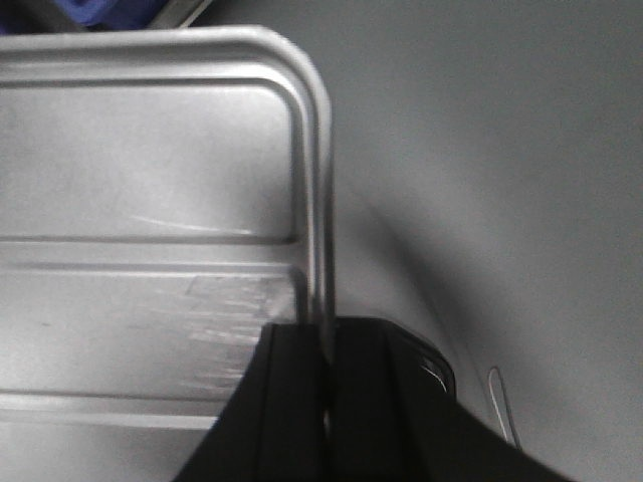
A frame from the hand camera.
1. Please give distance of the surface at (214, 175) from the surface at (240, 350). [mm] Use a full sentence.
The straight-line distance between the surface at (214, 175) and the surface at (240, 350) is 48 mm.
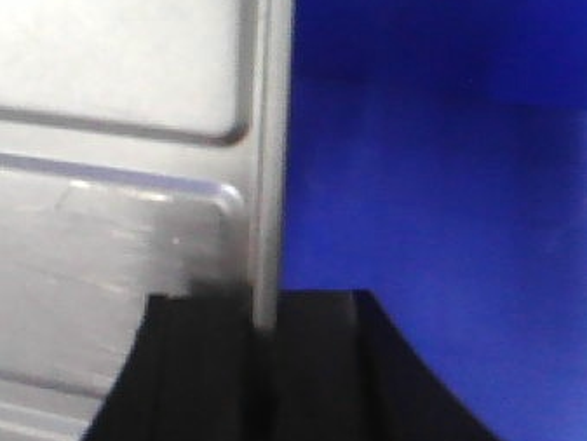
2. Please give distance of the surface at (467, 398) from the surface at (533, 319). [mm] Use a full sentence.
The straight-line distance between the surface at (467, 398) and the surface at (533, 319) is 58 mm.
